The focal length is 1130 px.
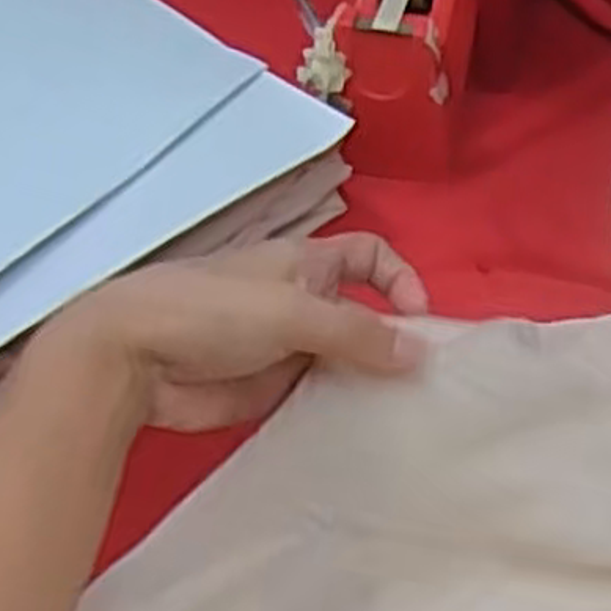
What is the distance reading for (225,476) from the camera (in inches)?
16.95

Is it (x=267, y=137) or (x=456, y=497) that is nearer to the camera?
(x=456, y=497)

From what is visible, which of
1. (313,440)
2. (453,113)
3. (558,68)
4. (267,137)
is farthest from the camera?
(558,68)

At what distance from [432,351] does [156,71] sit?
27.3 cm

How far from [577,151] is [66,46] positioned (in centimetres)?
29.0

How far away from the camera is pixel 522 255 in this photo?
579 millimetres

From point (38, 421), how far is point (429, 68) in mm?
304

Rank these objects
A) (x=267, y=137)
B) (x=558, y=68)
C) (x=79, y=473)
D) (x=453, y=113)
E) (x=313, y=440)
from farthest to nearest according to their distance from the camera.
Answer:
(x=558, y=68) → (x=453, y=113) → (x=267, y=137) → (x=313, y=440) → (x=79, y=473)

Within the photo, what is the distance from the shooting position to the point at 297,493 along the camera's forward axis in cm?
43.1

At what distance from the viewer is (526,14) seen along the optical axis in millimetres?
694

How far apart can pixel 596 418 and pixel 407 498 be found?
0.314ft

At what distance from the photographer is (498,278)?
1.861 feet

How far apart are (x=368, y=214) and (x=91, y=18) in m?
0.196

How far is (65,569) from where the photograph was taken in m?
0.347

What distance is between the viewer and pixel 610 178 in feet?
1.993

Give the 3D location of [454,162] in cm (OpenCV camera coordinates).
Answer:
(8.3, -7.9, 62.1)

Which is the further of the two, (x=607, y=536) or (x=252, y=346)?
(x=607, y=536)

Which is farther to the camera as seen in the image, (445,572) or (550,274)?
(550,274)

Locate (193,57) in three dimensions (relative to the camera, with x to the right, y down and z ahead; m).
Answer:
(-0.059, -0.133, 0.612)

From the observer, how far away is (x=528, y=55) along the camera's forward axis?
683mm

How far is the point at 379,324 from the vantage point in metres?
0.407

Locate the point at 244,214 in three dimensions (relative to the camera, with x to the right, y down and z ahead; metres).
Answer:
(-0.029, -0.044, 0.546)

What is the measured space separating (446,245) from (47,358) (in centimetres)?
27.2
